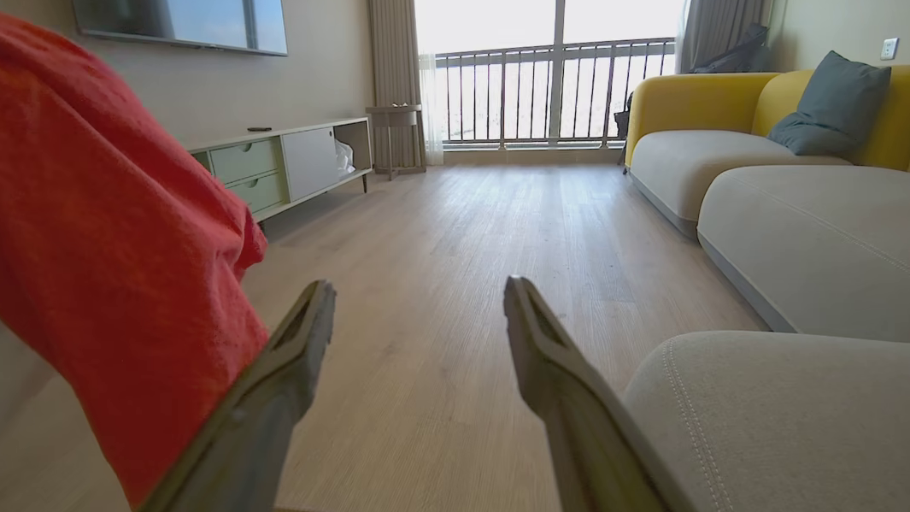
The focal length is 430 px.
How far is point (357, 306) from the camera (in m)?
1.304
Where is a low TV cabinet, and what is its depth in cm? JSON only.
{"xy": [279, 164], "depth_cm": 187.2}
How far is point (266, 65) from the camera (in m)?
2.270
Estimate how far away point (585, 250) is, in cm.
161.7
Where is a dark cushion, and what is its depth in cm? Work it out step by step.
Position in the image: (830, 108)
Edges: (807, 155), (860, 63)
Apparent size = √((860 - 807)² + (155 - 63)²) = 106 px
True size ≈ 34.6 cm
Distance = focal length × true size / apparent size = 430 × 34.6 / 106 = 140.4 cm
